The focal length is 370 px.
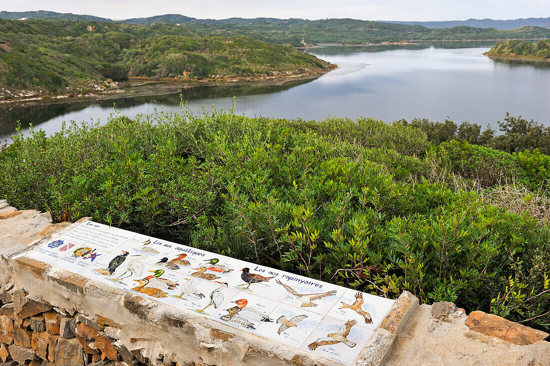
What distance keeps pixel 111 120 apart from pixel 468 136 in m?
13.0

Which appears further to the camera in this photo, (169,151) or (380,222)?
(169,151)

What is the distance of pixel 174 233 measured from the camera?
13.6 feet

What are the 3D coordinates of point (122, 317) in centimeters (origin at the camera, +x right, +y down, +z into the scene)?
(-112, 98, 274)

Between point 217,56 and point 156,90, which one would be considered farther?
point 217,56

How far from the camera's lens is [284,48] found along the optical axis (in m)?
66.1

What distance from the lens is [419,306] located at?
2541 mm

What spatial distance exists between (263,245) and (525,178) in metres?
7.04

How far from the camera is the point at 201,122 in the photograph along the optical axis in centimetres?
666

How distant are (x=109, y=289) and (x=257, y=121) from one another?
16.6 feet

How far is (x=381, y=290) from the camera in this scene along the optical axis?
2.88 m

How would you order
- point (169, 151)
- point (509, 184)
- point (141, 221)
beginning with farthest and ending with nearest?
point (509, 184) → point (169, 151) → point (141, 221)

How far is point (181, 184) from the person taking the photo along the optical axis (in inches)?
165

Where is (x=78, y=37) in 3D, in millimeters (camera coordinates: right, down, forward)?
(-32518, -24006, 61938)

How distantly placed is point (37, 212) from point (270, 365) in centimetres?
344

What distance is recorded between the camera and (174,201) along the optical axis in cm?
399

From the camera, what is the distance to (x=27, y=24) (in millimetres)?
59781

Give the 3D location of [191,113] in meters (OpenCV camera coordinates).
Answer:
(-1.55, -1.28, 6.95)

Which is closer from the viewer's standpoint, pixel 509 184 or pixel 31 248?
pixel 31 248

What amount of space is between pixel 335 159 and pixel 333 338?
115 inches

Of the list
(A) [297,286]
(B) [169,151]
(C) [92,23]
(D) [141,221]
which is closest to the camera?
(A) [297,286]

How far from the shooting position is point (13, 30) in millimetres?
54156

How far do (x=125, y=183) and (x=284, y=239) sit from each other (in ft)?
6.82
